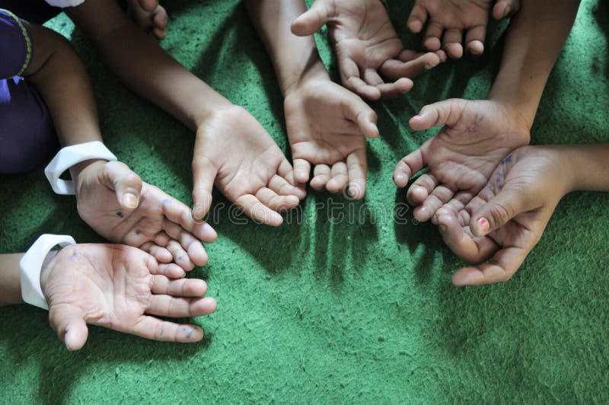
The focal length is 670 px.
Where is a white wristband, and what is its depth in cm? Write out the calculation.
Location: (36, 267)
Edge pixels: (25, 301), (50, 234)
Span in the image = √((50 − 25)² + (301 − 234)²) = 72 px
Physical span ≈ 5.6 cm
Distance = focal length × physical span / span in the image = 670 × 5.6 / 72 = 52.1 cm
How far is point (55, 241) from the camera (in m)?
0.533
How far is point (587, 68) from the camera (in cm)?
60.0
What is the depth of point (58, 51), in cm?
56.6
